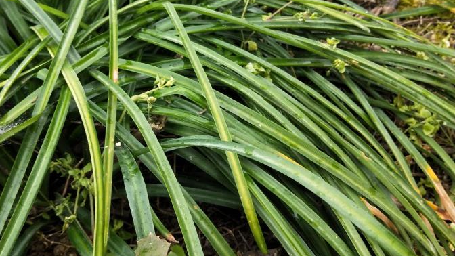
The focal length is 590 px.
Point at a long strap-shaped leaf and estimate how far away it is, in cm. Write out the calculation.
Location: (220, 129)
Edge pixels: (168, 3), (266, 250)
Apparent size = sqrt((266 - 168)^2 + (250 - 3)^2) = 266 px
True size: about 24.9 cm
Distance = focal length * true size / apparent size = 590 * 24.9 / 266 = 55.2 cm
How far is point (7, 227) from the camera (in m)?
0.518
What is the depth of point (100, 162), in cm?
52.8
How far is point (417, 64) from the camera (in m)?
0.683
